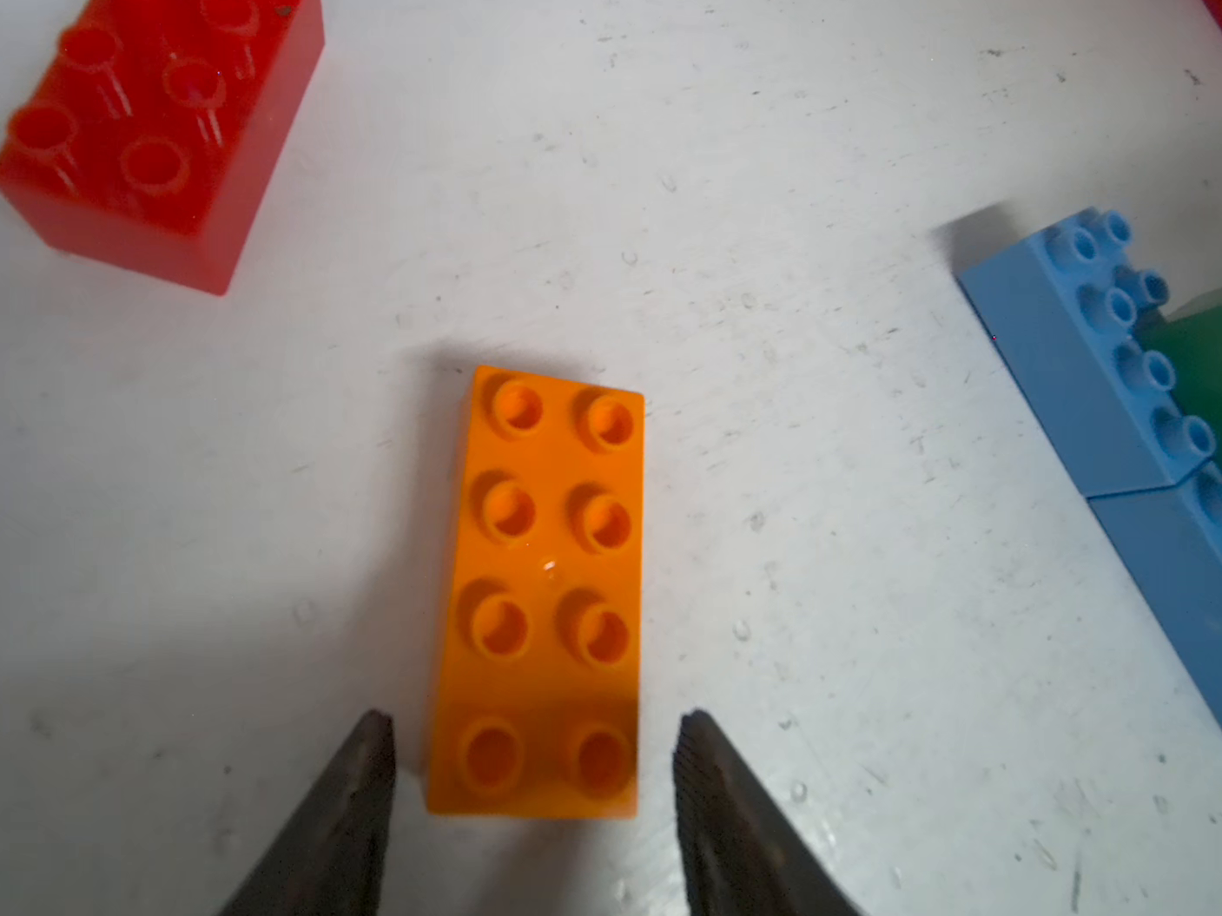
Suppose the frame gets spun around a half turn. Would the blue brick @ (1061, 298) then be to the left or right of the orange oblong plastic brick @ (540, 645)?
Left
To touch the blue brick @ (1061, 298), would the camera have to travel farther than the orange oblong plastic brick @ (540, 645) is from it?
Yes
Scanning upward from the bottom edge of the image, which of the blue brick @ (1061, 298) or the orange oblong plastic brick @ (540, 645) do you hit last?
The blue brick
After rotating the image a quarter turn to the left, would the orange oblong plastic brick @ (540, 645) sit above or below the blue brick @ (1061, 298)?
Below
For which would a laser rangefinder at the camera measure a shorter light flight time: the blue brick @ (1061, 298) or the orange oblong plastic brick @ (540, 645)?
The orange oblong plastic brick
